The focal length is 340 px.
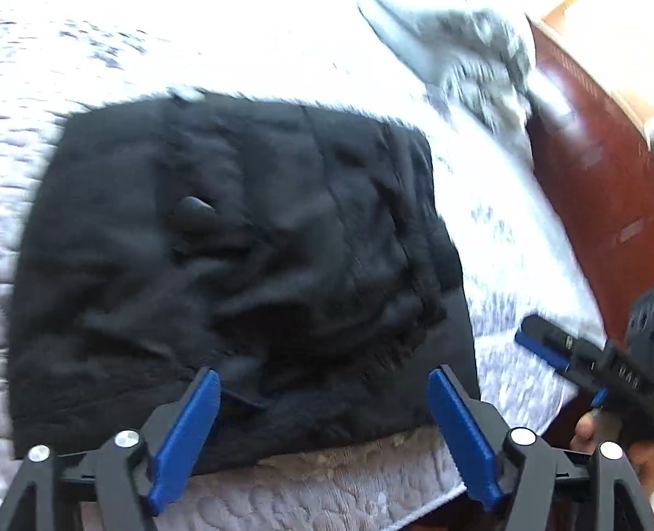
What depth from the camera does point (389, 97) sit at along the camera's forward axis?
2.407ft

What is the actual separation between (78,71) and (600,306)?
5.360 ft

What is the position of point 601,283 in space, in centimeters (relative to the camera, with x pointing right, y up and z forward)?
(109.8, -5.7, 103.2)

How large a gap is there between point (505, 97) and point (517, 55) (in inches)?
8.12

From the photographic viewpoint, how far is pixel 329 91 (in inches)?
22.92

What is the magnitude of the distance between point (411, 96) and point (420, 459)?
2.806ft

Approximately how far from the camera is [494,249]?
0.629 m

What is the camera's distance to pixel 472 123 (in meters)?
1.017

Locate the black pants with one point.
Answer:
[236, 268]

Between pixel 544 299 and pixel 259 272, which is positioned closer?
pixel 259 272

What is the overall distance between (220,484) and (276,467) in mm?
47

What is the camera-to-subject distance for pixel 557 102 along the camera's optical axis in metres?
1.181

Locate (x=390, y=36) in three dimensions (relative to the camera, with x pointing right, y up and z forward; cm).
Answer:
(22.1, 79.4, 96.9)

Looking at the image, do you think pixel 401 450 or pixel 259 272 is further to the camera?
pixel 401 450

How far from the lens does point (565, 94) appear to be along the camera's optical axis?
1.157 m

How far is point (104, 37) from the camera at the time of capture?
338 mm

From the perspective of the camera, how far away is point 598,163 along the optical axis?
1.056m

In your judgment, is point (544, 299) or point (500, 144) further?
point (500, 144)
